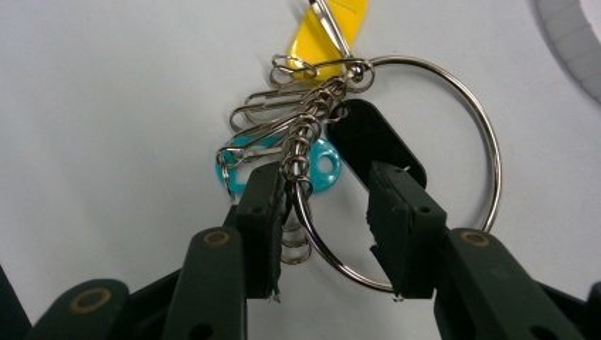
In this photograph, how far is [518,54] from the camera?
0.427ft

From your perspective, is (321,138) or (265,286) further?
(321,138)

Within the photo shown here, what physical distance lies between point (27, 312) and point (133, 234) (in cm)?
4.7

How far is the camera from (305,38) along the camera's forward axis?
12.0cm

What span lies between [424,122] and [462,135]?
0.017 metres

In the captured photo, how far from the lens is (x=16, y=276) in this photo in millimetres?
114

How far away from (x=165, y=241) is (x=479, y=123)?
0.136 meters

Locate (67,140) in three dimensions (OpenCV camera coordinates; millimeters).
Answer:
(-89, -11, 117)

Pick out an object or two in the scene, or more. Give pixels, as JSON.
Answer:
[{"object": "key ring", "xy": [454, 106]}]

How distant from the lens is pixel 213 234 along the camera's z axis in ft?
0.222

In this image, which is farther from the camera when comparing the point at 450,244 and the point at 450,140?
the point at 450,140

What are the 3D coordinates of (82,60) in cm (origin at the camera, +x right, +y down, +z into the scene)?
(-8.4, -4.3, 11.9)

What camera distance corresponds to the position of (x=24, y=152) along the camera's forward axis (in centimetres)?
11.6

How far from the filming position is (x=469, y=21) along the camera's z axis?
0.424 feet

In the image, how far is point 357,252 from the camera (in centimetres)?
12.3

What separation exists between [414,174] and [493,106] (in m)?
0.049

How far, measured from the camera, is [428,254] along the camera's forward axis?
0.230ft

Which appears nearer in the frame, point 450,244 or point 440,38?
point 450,244
